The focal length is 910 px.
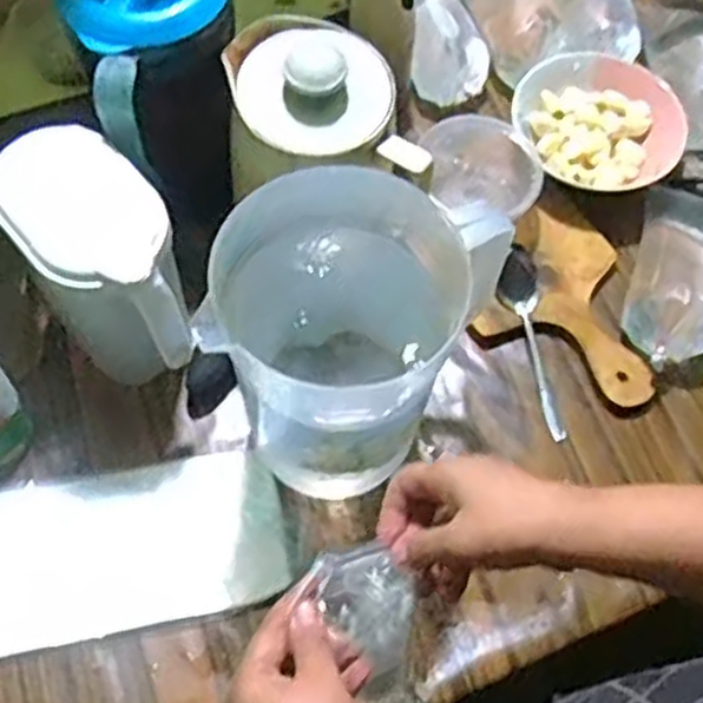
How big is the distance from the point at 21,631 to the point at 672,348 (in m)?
0.563

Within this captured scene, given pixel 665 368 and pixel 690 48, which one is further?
pixel 690 48

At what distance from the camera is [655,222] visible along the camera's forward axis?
0.835 metres

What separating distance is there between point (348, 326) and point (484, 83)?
1.219ft

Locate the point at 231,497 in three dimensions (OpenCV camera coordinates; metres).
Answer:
(-0.094, 0.114, 0.719)

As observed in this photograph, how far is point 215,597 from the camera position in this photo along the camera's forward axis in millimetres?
686

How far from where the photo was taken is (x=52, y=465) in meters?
0.734

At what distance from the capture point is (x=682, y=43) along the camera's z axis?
92.8 centimetres

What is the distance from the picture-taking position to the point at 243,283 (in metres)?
0.633

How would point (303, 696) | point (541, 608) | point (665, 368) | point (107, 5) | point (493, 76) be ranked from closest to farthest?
point (303, 696)
point (107, 5)
point (541, 608)
point (665, 368)
point (493, 76)

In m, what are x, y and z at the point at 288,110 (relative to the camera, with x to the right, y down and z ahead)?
(-0.045, -0.173, 0.651)

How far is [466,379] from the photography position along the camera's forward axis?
2.569ft

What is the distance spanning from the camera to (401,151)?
2.186 ft

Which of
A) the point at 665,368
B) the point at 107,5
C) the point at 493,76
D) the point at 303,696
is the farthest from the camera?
the point at 493,76

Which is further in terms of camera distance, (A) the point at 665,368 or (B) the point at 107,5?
(A) the point at 665,368

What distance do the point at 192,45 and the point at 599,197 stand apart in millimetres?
401

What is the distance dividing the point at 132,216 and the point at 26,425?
0.213 meters

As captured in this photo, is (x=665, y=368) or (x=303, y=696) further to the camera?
(x=665, y=368)

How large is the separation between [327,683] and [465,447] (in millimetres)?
340

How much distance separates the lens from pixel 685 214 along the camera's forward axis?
828 millimetres

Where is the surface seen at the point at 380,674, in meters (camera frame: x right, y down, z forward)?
(0.021, 0.233, 0.662)

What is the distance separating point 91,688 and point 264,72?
18.02 inches

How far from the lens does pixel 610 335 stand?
0.797 meters
